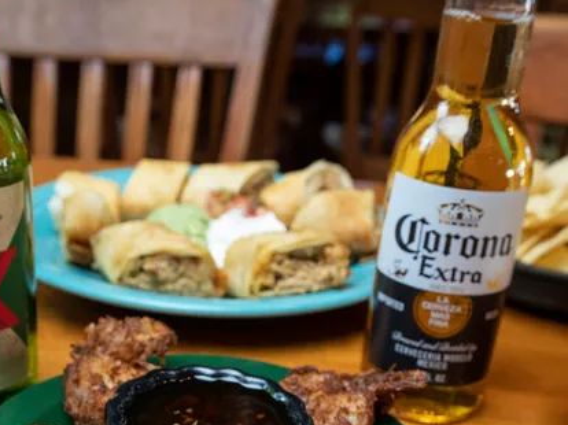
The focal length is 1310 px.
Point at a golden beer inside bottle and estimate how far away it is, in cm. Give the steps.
Location: (467, 144)
Endpoints: (430, 420), (483, 13)
Size in the image = √((483 - 430)² + (420 - 13)²) = 410 px
Actual size ≈ 17.7 cm
Distance = focal length × actual size / size in the image = 1310 × 17.7 / 410 = 56.6 cm
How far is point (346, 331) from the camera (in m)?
0.703
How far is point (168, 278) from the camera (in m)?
0.713
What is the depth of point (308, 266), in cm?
72.0
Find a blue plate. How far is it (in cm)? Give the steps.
Location: (176, 305)
Endpoints: (36, 252), (365, 299)
Size in the image = √((365 - 36)² + (299 - 252)²) = 332 px
Actual size ≈ 17.2 cm
Distance = focal length × actual size / size in the image = 1310 × 17.2 / 332 = 67.9 cm
